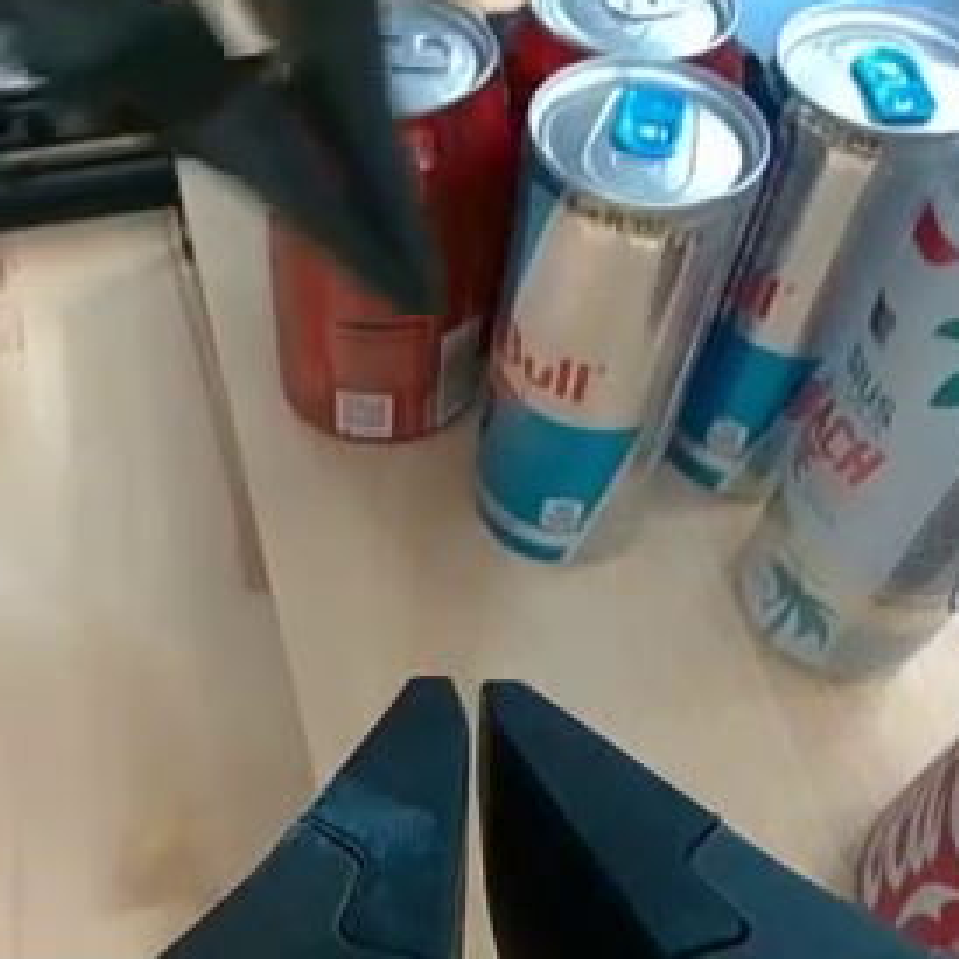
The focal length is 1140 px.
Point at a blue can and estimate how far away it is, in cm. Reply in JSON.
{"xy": [652, 138], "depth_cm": 24.0}
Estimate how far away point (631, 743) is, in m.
0.306
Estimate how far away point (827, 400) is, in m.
0.264
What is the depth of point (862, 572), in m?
0.275
